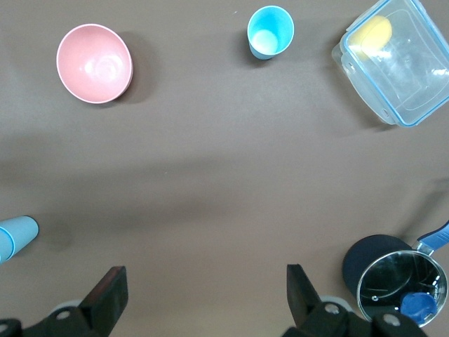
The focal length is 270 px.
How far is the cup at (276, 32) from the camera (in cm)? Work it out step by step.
Physical span ≈ 8.1 cm
Edge pixels: (248, 32), (293, 32)
Span in the image = 293 − 248 = 45 px
Distance from the camera = focal length × physical span ÷ span in the image = 270 × 8.1 ÷ 45 = 48.6 cm
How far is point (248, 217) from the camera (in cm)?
58.0
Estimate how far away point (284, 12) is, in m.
0.454
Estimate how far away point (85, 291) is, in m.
0.618
